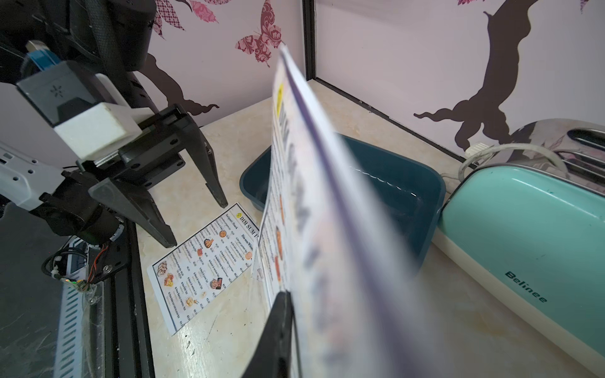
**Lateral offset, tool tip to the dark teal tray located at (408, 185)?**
24.2 centimeters right

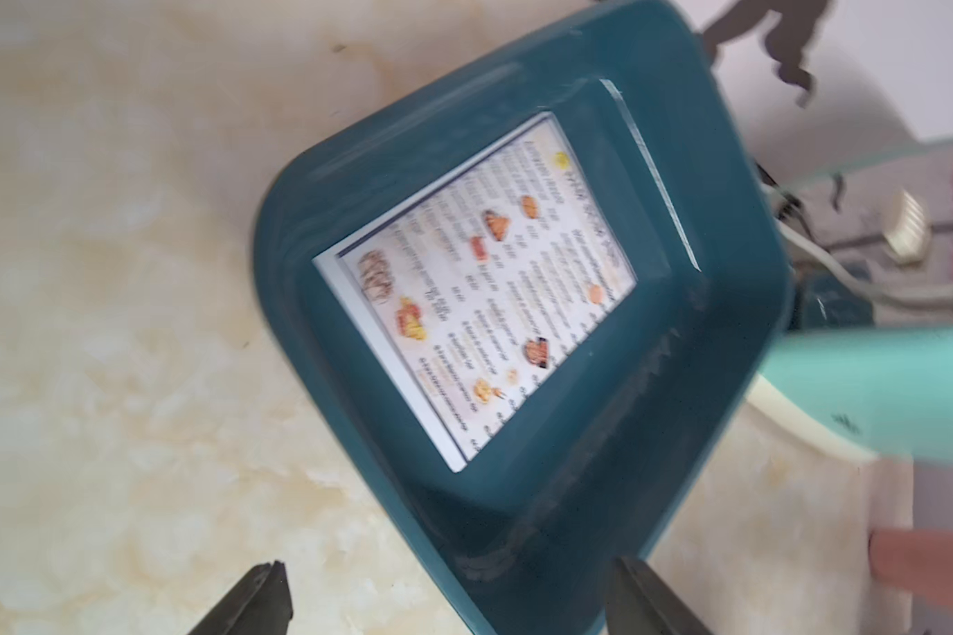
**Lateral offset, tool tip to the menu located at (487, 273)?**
2.9 centimeters right

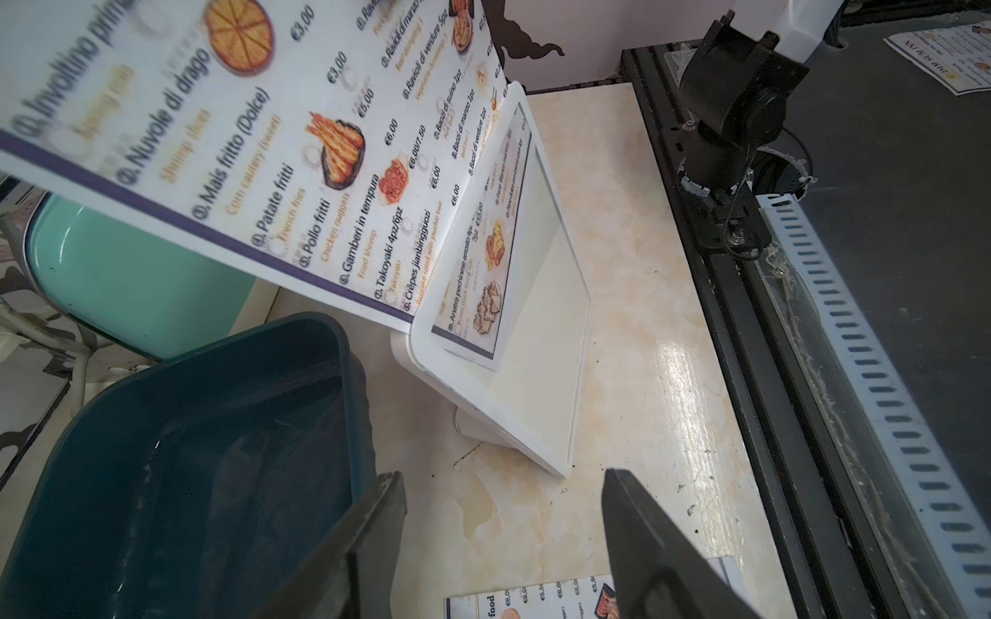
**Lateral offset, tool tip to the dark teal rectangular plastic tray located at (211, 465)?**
27.2 centimeters left

